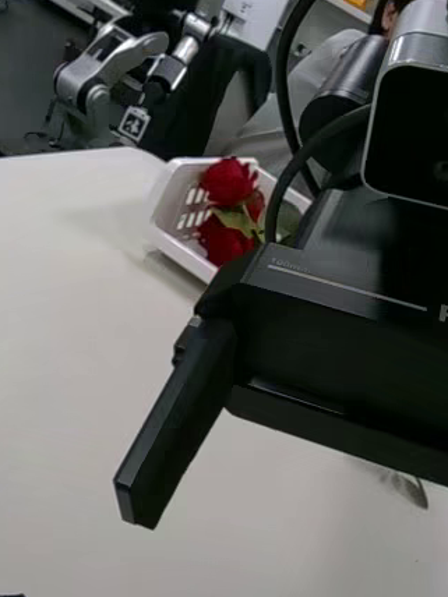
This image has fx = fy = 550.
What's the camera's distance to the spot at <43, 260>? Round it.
61 centimetres
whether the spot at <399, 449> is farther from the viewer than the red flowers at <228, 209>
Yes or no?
No
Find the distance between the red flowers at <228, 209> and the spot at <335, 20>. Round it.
555 centimetres
